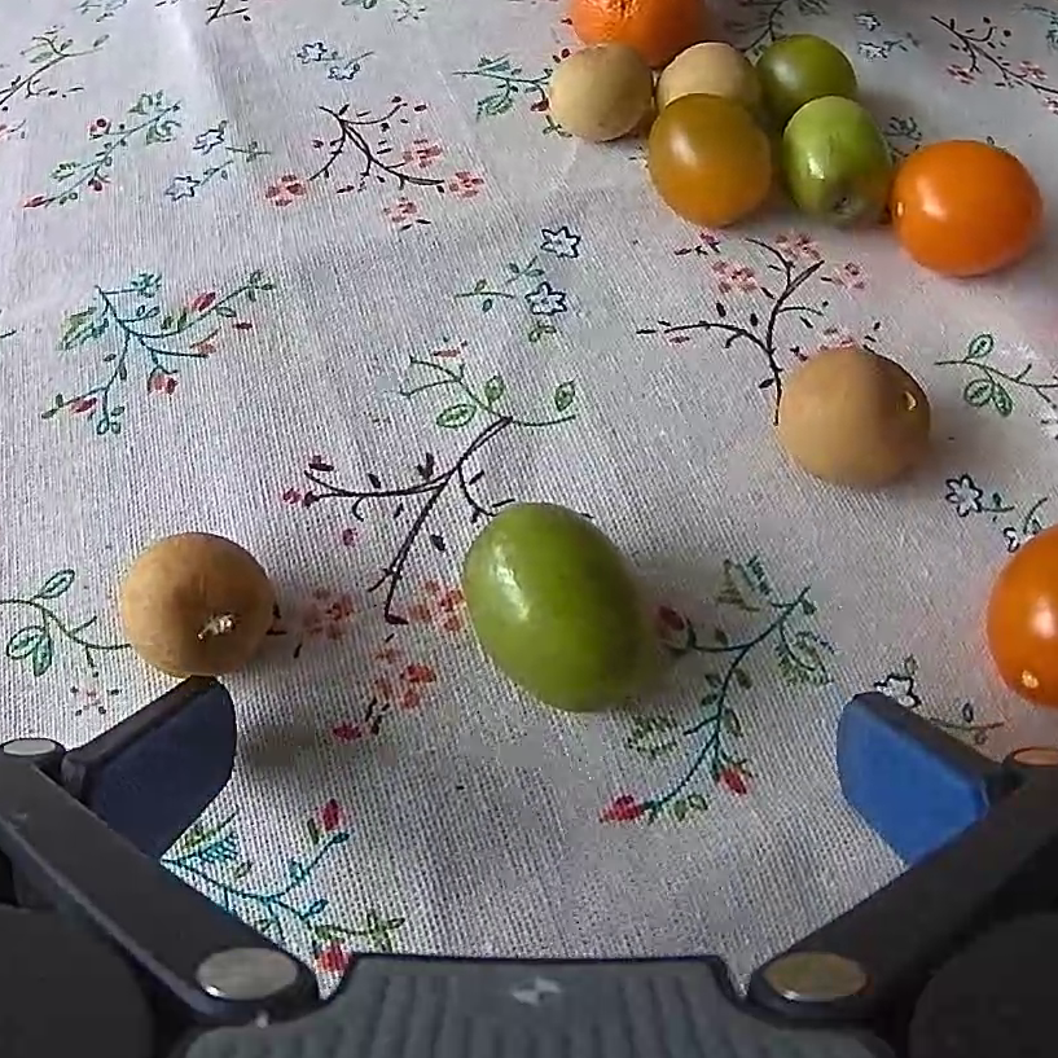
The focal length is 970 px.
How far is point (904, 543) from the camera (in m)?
0.17
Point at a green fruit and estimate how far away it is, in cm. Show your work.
Pixel: (556, 604)
Edge pixels: (501, 671), (621, 551)
Apparent span = √((621 - 501)² + (671 - 551)²) = 170 px
True span ≈ 2.6 cm
Distance from the camera = focal length × true span / apparent span = 970 × 2.6 / 170 = 14.8 cm
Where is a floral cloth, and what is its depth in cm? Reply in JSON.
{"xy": [110, 168], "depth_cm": 23.7}
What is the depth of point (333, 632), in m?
0.17
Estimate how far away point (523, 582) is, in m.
0.14
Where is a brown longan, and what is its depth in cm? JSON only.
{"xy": [198, 604], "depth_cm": 14.5}
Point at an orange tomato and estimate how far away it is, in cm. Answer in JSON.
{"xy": [966, 205], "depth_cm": 19.3}
